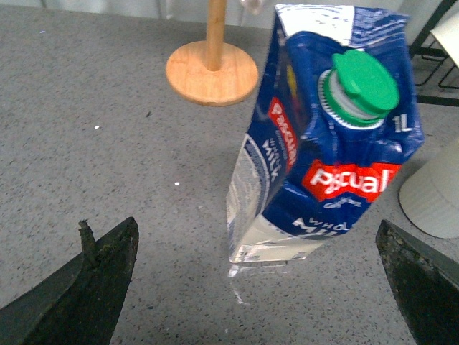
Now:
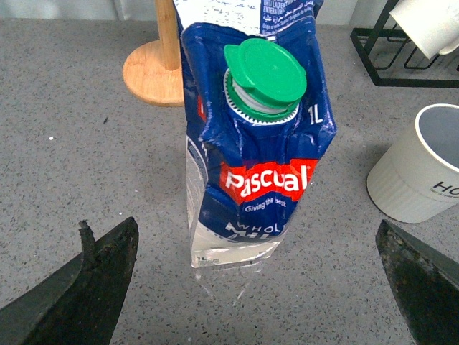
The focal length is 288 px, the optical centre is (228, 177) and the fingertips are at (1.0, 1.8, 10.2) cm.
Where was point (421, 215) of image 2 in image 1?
[455, 230]
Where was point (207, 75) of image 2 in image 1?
[310, 79]
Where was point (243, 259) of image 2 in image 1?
[280, 259]
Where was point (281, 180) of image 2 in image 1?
[358, 181]
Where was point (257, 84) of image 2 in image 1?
[361, 91]
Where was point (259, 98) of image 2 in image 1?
[360, 104]
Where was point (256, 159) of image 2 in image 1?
[340, 160]
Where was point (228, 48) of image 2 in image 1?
[337, 57]
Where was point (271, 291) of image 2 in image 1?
[305, 291]
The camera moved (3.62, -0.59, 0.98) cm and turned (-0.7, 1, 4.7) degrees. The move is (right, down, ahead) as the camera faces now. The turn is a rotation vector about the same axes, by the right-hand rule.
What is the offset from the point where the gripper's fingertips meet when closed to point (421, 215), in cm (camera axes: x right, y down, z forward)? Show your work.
Match in image 1: (455, 230)
Lens distortion: small
With the camera's turn undone = (455, 230) rotated by (0.7, -1, -4.7) degrees = (450, 207)
Disparity in x = 450 - 421 = 29 px
Pixels from centre = 450 - 228 = 222 px
Depth = (focal length · move right - pixels from centre · move ahead) / disparity = (288 · 3.62 - 222 · 0.98) / 29 = (1042.56 - 217.56) / 29 = 825 / 29 = 28.4 cm
Right of the camera ≈ 19.3 cm
Down from the camera ≈ 3.8 cm
From the fingertips = (right, down, depth) - fingertips = (19.3, 3.8, 28.4) - (1.0, 1.8, 10.2) = (18.3, 2.0, 18.2) cm
Would closing now pinch that exact spot? no
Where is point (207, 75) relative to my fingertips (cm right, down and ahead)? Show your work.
Match in image 1: (310, 79)
Lens distortion: small
With the camera's turn undone = (310, 79) rotated by (0.7, -1, -4.7) degrees = (297, 69)
Disparity in x = 297 - 207 = 90 px
Pixels from centre = 297 - 228 = 69 px
Depth = (focal length · move right - pixels from centre · move ahead) / disparity = (288 · 3.62 - 69 · 0.98) / 90 = (1042.56 - 67.62) / 90 = 974.94 / 90 = 10.8 cm
Right of the camera = (x - centre x) · depth / focal length = (207 - 228) · 10.8 / 288 = -0.8 cm
Down from the camera = (y - centre y) · depth / focal length = (75 - 177) · 10.8 / 288 = -3.8 cm
From the fingertips = (right, down, depth) - fingertips = (-0.8, -3.8, 10.8) - (1.0, 1.8, 10.2) = (-1.8, -5.6, 0.6) cm
Would closing now pinch that exact spot? no
